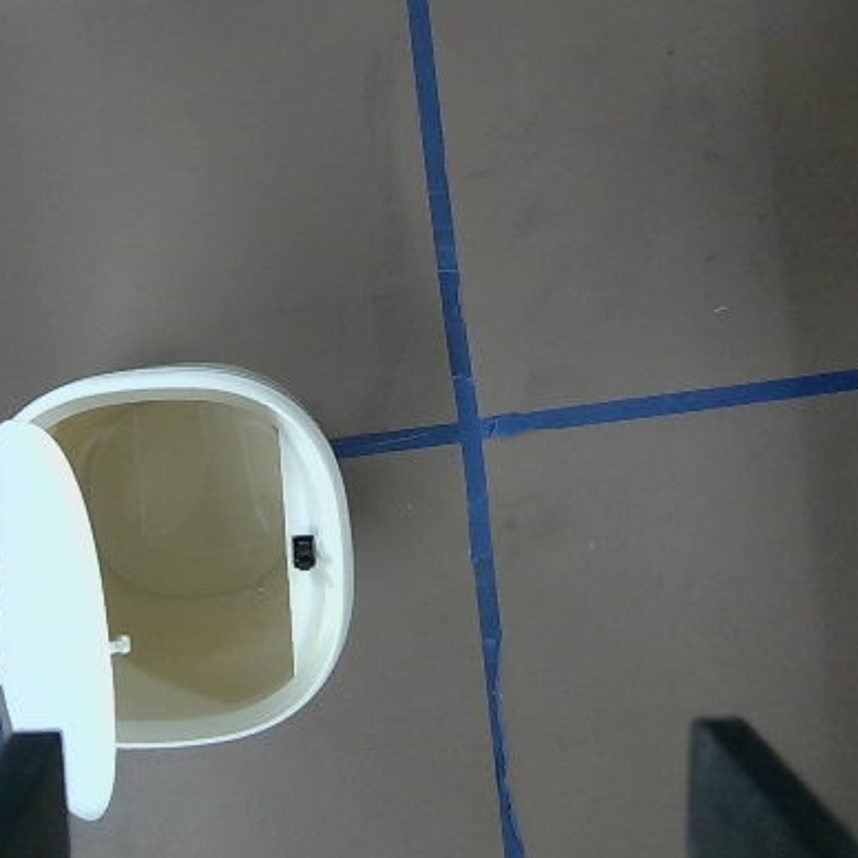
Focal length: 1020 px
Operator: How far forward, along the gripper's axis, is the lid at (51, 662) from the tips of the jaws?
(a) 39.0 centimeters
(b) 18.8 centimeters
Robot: b
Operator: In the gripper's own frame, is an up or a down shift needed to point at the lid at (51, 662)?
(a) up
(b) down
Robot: b
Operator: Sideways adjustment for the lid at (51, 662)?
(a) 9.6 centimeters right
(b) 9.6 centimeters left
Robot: b
